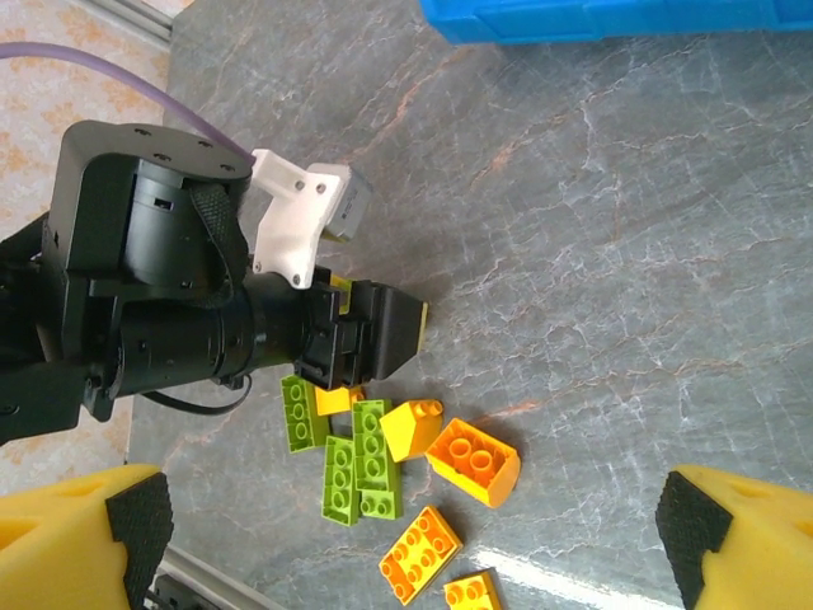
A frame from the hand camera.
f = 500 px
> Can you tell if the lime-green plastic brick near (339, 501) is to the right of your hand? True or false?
false
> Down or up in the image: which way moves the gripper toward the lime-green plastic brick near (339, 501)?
down
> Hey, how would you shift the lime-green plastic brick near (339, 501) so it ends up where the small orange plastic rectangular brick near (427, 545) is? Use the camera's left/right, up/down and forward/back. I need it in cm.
6.7 cm right, 0.2 cm down and 6.8 cm back
